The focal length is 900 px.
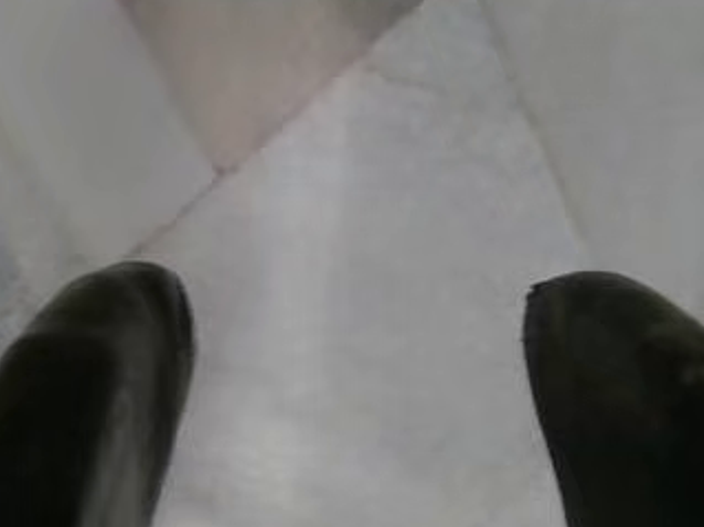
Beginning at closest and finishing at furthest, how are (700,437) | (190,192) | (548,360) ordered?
(700,437) < (548,360) < (190,192)

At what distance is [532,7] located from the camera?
2.190 feet

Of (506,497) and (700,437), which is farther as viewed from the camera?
(506,497)

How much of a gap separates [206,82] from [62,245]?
15.9 centimetres

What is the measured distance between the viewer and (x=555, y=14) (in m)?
0.670

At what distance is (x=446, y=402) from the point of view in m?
0.676

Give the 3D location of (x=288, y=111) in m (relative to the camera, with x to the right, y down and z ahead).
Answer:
(-0.048, -0.113, 0.646)

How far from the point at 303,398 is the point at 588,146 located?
286 mm

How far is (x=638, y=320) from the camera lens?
85mm

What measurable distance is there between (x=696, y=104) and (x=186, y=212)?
0.396 metres

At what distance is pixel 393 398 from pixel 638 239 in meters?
0.223

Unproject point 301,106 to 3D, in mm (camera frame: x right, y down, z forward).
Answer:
(-39, -116, 647)

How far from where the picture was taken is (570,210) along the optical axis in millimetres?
680

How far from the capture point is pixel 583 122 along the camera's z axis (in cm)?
67.8

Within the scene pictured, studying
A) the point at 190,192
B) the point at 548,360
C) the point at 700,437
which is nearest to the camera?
the point at 700,437

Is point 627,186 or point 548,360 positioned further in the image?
point 627,186

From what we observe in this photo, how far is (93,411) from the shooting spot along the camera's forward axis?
70 mm

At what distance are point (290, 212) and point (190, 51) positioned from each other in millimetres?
138

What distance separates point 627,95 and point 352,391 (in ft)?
1.003

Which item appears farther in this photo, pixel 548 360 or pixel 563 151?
pixel 563 151

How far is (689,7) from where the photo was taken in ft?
2.250

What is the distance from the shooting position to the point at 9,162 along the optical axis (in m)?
0.619

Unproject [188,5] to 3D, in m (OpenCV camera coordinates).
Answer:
(-0.120, -0.189, 0.632)
